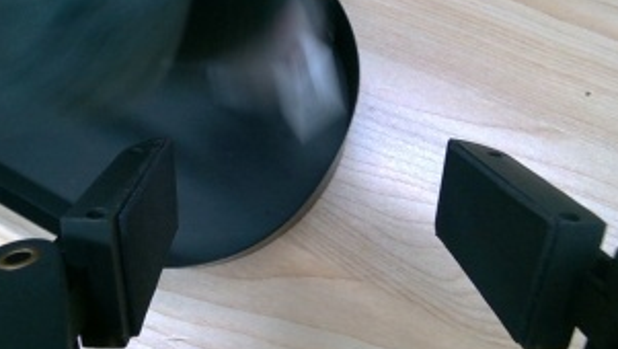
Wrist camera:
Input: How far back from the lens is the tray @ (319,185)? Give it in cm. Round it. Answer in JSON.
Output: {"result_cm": 18}
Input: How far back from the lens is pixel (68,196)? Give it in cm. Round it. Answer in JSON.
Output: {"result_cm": 19}
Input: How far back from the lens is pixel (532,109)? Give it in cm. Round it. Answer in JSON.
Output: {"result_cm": 21}
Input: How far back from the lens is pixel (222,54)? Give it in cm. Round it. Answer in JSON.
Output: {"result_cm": 21}
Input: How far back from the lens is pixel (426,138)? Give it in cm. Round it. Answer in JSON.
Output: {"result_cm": 20}
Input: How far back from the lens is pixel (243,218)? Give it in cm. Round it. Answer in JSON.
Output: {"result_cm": 19}
